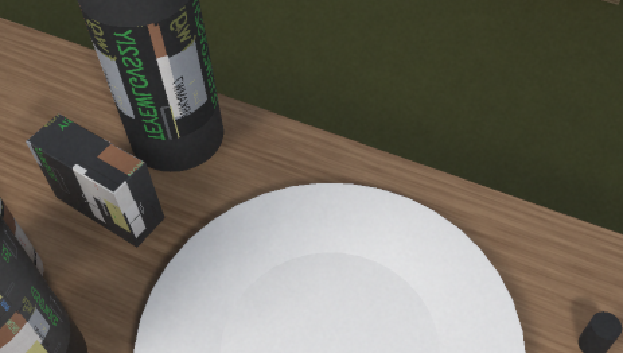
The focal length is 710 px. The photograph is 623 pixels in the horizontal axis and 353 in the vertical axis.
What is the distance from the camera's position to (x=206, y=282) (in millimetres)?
495

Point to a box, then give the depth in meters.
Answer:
(97, 179), 0.476 meters

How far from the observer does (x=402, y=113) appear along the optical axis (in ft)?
5.559

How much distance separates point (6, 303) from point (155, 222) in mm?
174

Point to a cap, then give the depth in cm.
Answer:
(599, 334), 44.3 cm

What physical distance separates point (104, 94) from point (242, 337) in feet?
0.857

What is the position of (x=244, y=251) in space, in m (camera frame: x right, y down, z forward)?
(-0.048, 0.053, 0.510)

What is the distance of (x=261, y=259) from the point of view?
1.670 ft

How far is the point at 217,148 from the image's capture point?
0.577 metres

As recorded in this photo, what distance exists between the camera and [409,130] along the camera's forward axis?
166.4 cm

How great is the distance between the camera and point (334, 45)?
6.033 feet

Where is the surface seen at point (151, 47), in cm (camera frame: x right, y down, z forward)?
(-10.3, -8.2, 46.1)

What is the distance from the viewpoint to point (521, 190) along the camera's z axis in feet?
5.098

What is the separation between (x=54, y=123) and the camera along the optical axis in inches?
19.95
